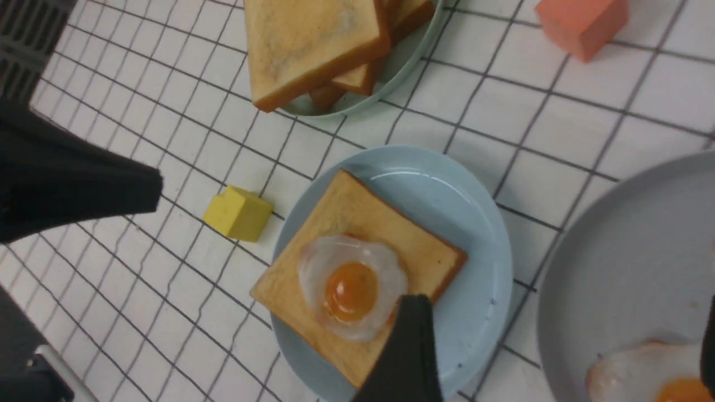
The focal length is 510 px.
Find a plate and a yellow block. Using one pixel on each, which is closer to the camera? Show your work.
Plate: at (423, 183), depth ≈ 35.9 cm
Yellow block: at (237, 215), depth ≈ 40.5 cm
Comparison: 35.9 < 40.5
Closer to the camera: plate
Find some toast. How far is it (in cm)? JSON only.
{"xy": [314, 37], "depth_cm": 36.8}
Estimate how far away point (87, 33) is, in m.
0.672
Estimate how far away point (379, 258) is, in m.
0.337
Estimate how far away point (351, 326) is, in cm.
33.7
